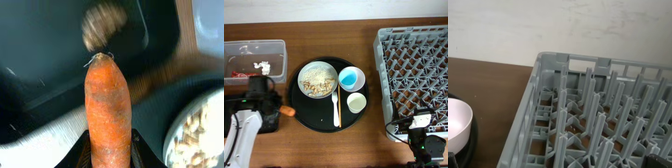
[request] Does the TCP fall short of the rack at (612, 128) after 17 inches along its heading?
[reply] no
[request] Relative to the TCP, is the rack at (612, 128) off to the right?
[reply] yes
